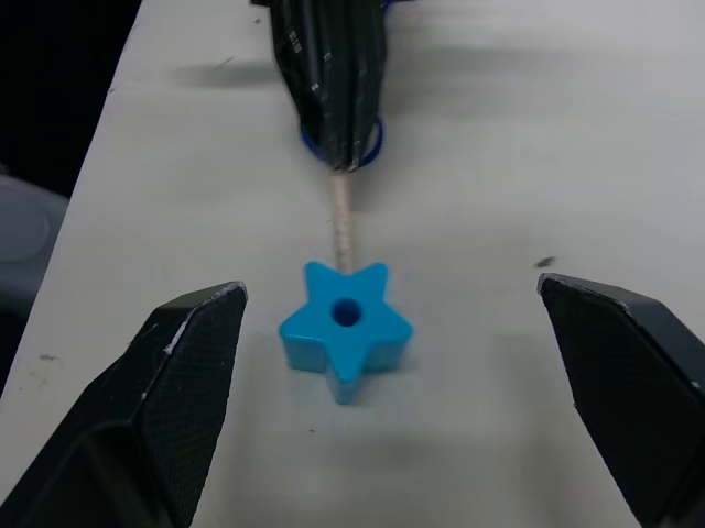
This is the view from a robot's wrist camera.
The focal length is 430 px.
* **Euclidean distance the surface at 611,337 to the surface at 335,144 (millimeters):** 87
* **nearer the camera, the surface at 611,337 or the surface at 35,355:** surface at 611,337
* **distance from camera to the surface at 563,334 (millimeters):** 92
* **deeper of the surface at 156,374 and the surface at 82,245:** surface at 82,245
* **Distance (the surface at 35,355, the surface at 156,374) (millimeters):** 87
* **the surface at 84,208 camera distance (millimeters):** 148
* **depth at the surface at 335,144 (millimeters):** 127
